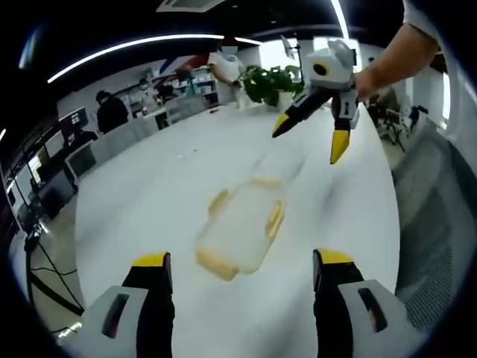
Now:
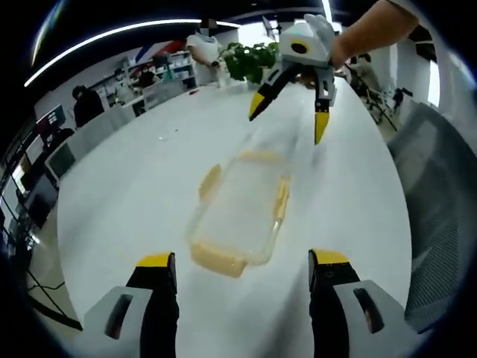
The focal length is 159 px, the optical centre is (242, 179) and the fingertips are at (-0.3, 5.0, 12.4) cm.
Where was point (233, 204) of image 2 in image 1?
[235, 222]
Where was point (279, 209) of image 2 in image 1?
[271, 230]
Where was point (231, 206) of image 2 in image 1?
[233, 224]
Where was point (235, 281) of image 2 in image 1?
[227, 284]
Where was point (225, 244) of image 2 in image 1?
[223, 254]
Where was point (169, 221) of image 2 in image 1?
[181, 232]
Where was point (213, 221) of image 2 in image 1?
[217, 235]
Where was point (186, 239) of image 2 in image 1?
[193, 247]
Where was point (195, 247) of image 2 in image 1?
[199, 254]
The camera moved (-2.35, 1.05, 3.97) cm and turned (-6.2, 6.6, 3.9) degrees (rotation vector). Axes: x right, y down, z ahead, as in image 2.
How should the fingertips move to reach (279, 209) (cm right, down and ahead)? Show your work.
Match in image 1: (271, 230)
Lens distortion: small
With the camera's turn undone = (271, 230) rotated by (6.2, -6.6, -3.9) degrees = (255, 210)
Shift in x = 255 - 279 = -24 px
Pixels from centre = 255 - 242 = 13 px
Depth = (focal length * move right - pixels from centre * move ahead) / shift = (159 * (-2.35) - 13 * 3.97) / (-24) = (-373.65 - 51.61) / (-24) = -425.26 / (-24) = 17.7 cm
Right of the camera: about 4.3 cm
Down from the camera: about 3.5 cm
From the fingertips = (right, down, depth) - fingertips = (4.3, 3.5, 17.7) - (-0.3, 5.0, 12.4) = (4.6, -1.5, 5.3) cm
Between the fingers? no
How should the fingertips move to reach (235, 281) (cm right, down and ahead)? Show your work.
Match in image 1: (227, 284)
Lens distortion: noticeable, but triangulation still works here
With the camera's turn undone = (227, 284) rotated by (6.2, -6.6, -3.9) degrees = (216, 263)
Shift in x = 216 - 235 = -19 px
Pixels from centre = 216 - 242 = -26 px
Depth = (focal length * move right - pixels from centre * move ahead) / shift = (159 * (-2.35) - (-26) * 3.97) / (-19) = (-373.65 - (-103.22)) / (-19) = -270.43 / (-19) = 14.2 cm
Right of the camera: about -0.8 cm
Down from the camera: about 10.7 cm
From the fingertips = (right, down, depth) - fingertips = (-0.8, 10.7, 14.2) - (-0.3, 5.0, 12.4) = (-0.5, 5.7, 1.8) cm
Between the fingers? no
